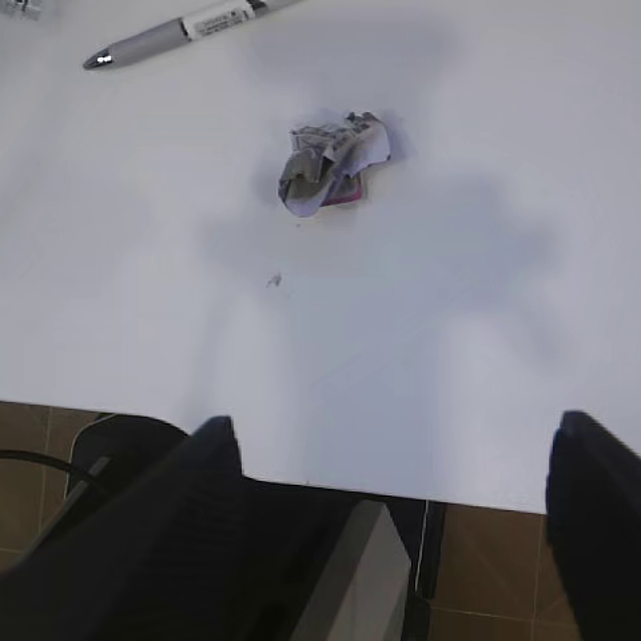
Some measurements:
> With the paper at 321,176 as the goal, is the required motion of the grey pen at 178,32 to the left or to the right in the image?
right
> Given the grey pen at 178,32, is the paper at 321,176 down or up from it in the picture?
down
